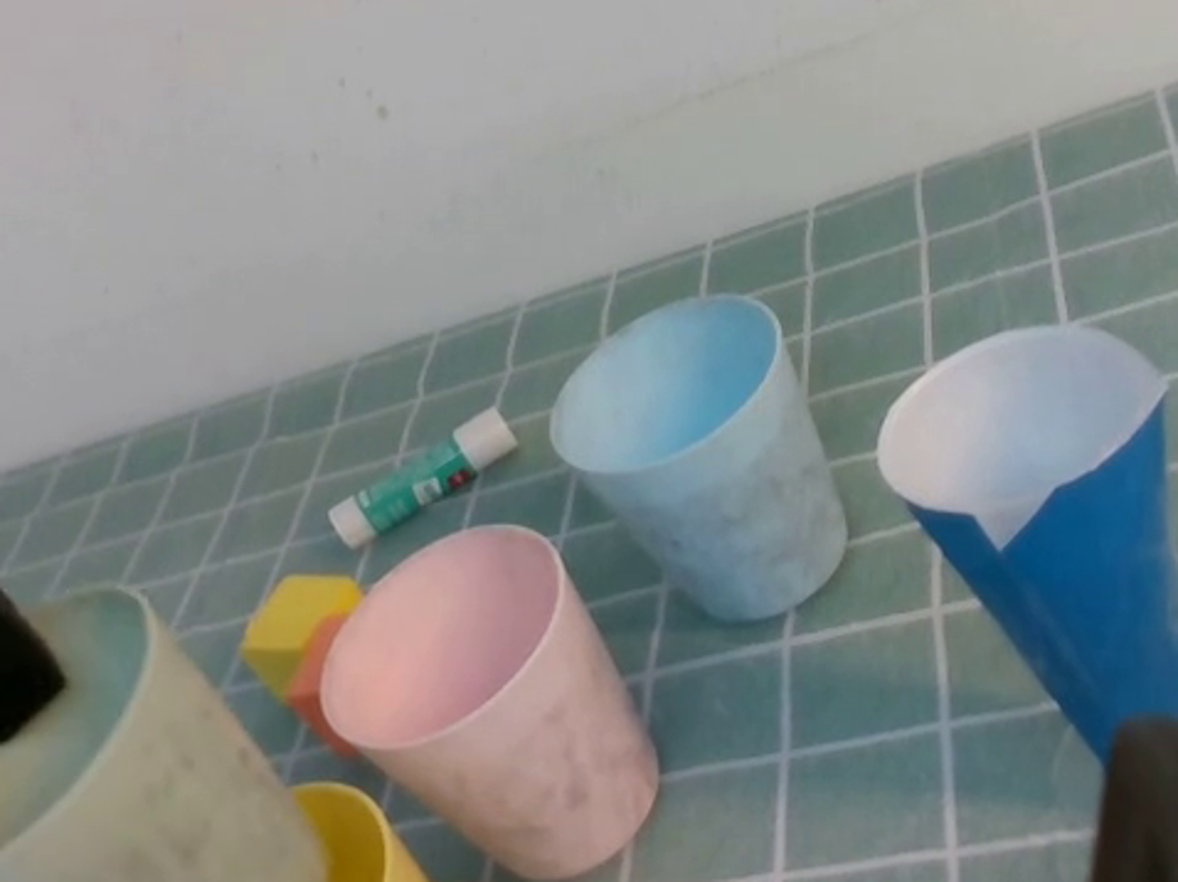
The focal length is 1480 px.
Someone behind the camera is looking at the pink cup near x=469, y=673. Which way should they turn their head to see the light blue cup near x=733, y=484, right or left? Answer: right
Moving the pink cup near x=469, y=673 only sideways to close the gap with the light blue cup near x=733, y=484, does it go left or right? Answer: right
